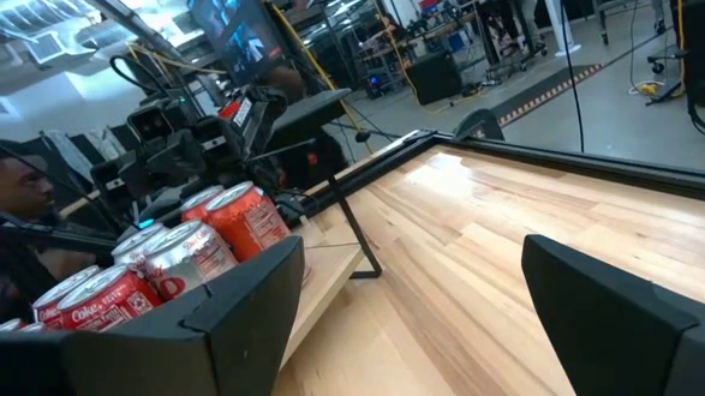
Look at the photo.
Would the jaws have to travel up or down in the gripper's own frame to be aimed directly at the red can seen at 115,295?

Down.

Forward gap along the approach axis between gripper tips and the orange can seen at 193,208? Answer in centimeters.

29.6 cm.

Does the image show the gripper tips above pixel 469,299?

Yes.

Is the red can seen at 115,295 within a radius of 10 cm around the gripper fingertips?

no

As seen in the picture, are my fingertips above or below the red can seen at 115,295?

Above.

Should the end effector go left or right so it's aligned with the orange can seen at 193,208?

left

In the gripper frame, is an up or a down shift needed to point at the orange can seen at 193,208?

Down.

